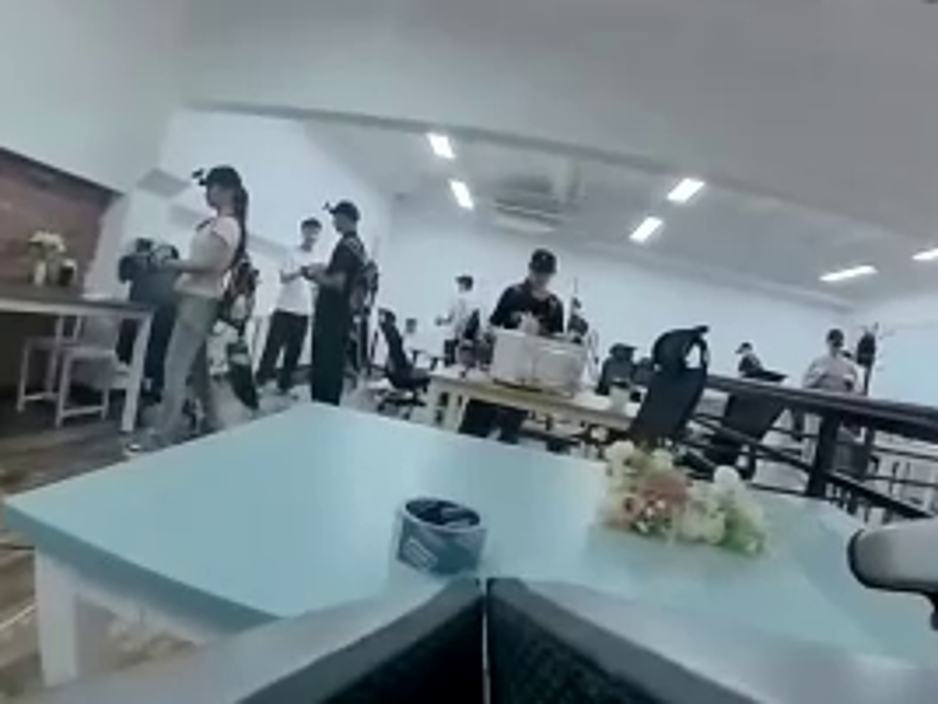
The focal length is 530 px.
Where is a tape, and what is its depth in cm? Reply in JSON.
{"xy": [442, 541], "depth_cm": 45.5}
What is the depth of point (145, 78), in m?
2.956
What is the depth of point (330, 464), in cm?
73.8
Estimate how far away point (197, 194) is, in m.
3.812
